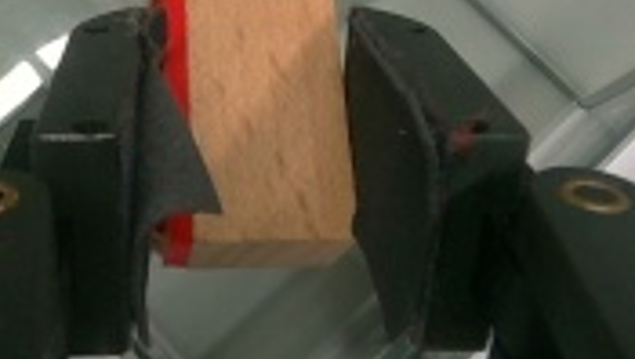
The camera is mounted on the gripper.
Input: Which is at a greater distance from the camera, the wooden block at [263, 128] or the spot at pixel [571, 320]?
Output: the wooden block at [263, 128]
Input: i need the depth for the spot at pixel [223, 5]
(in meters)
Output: about 0.096 m
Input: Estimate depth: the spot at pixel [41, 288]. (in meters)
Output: about 0.062 m
